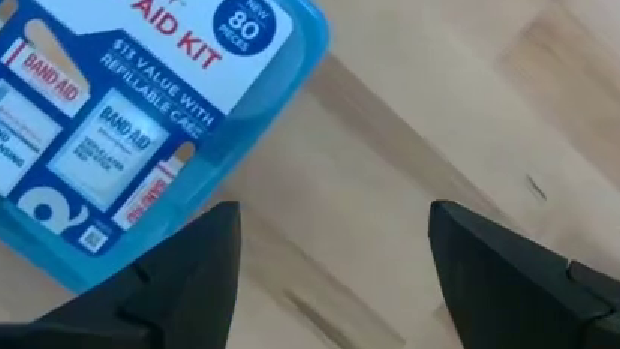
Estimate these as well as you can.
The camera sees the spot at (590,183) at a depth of 0.23 m.
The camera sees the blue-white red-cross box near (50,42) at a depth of 0.16 m.
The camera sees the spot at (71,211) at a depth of 0.17 m.
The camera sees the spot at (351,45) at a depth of 0.21 m.
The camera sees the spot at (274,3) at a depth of 0.16 m.
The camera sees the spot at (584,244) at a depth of 0.23 m.
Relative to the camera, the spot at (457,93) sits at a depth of 0.22 m.
